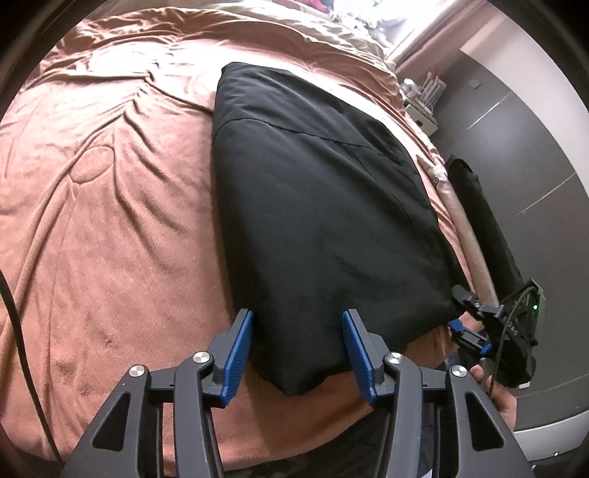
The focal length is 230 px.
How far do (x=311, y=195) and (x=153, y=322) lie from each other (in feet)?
0.483

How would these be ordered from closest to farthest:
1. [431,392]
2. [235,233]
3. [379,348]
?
[431,392]
[379,348]
[235,233]

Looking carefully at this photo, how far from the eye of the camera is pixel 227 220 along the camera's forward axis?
0.148m

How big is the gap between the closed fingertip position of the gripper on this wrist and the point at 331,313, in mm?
22

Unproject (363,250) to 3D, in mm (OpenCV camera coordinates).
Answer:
(52, -3, 166)

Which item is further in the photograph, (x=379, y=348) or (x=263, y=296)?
(x=263, y=296)

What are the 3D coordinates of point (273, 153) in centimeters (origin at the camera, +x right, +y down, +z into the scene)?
(-1.7, -8.0, 16.7)

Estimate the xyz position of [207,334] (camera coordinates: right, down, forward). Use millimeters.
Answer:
(-61, 56, 143)

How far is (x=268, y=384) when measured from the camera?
14.4 centimetres

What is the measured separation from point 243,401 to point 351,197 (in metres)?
0.181

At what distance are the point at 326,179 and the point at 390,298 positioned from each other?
0.355 feet

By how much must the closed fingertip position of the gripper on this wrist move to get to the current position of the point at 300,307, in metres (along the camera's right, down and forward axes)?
(0.004, -0.005, -0.006)

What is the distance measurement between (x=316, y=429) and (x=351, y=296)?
0.114m

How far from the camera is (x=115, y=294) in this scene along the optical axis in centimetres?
12.3

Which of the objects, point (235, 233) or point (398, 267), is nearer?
point (235, 233)

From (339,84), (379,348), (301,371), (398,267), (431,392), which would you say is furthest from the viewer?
(339,84)

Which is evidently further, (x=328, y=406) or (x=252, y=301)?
(x=328, y=406)

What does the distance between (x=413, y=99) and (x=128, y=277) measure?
1.704m

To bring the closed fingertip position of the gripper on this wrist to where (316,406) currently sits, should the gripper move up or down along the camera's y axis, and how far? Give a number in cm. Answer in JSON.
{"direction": "down", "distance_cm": 8.5}

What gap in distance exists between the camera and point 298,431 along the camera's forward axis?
0.134 m

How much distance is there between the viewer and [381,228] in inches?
7.30

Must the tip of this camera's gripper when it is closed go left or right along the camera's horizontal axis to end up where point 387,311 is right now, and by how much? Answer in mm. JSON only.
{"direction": "right", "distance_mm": 67}

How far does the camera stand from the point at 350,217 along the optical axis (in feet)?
0.571

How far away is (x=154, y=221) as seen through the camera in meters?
0.158

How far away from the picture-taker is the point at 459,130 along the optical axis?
3.569 ft

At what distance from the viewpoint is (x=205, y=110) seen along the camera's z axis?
238 mm

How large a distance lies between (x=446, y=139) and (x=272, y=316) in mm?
1763
